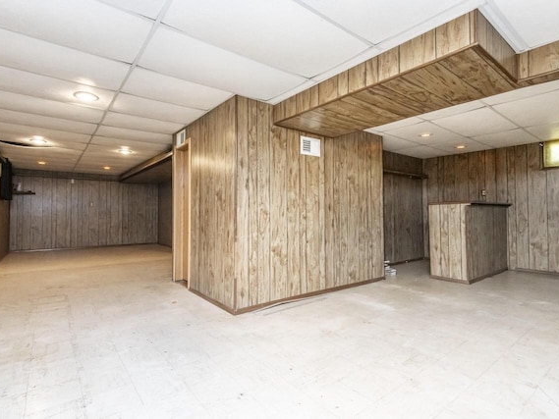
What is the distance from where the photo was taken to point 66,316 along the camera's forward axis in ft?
10.7

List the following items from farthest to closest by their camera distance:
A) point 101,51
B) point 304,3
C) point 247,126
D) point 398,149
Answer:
point 398,149
point 247,126
point 101,51
point 304,3

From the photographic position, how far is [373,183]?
512 centimetres

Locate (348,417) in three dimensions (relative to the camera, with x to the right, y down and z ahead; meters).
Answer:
(0.38, 1.15, 1.69)

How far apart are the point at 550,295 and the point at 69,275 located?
7.46 meters

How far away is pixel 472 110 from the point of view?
13.2 ft

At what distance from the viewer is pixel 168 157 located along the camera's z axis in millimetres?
6101

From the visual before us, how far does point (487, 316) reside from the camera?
3.32 meters

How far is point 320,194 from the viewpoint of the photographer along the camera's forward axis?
425 cm

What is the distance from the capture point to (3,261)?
6.85 m

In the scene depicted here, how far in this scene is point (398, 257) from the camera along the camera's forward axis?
22.1 ft

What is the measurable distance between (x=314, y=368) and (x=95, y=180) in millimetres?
10301

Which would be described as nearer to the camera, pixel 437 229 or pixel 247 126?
pixel 247 126

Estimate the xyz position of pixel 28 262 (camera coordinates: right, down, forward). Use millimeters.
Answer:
(-5669, 1198, 6766)

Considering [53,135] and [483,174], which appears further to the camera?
[483,174]

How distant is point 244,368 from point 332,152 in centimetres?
314

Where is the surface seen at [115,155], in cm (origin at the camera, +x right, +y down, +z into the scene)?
(-373, -123, 684)

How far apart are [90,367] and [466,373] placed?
8.80 ft

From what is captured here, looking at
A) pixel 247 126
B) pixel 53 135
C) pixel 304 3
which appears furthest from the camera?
pixel 53 135

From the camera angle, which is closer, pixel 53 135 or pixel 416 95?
pixel 416 95

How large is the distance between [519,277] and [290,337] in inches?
187

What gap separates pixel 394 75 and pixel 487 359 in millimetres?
2320

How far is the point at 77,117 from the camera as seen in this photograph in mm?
4126
